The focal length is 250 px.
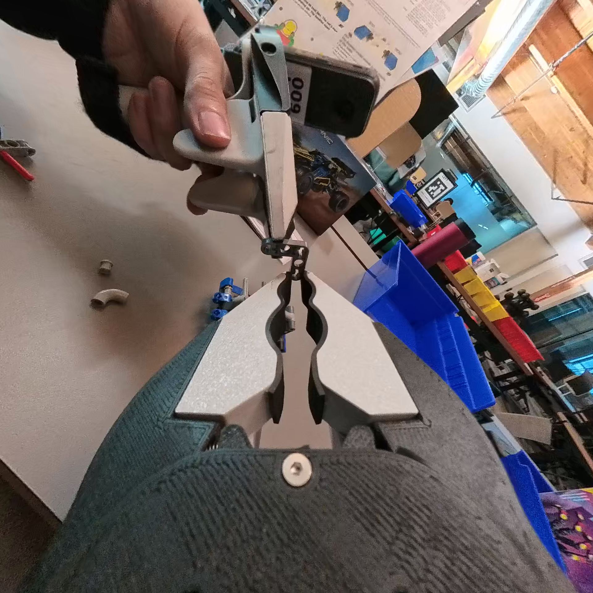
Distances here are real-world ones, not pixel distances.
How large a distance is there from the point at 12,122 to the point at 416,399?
0.33 metres

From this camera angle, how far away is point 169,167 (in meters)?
0.30

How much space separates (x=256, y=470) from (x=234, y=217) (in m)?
0.33

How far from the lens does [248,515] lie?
0.143ft

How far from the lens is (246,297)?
21.1cm

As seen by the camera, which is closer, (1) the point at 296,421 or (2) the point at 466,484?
(2) the point at 466,484

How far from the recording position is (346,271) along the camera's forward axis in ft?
1.67

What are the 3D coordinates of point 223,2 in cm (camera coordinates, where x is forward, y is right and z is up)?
(166.6, -48.9, 196.6)

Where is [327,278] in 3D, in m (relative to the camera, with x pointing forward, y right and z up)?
(0.433, 0.054, 0.031)

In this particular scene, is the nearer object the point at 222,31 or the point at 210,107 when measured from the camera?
the point at 210,107

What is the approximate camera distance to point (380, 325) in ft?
0.31

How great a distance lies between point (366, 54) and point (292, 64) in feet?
1.48

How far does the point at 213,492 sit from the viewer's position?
0.153 feet

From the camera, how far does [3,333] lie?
0.13 meters

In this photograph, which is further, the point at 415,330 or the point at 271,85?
the point at 415,330

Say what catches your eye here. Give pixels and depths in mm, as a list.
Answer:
- beam (290, 253): 121 mm

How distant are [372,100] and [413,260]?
0.41 meters

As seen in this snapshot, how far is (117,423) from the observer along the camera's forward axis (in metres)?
0.06
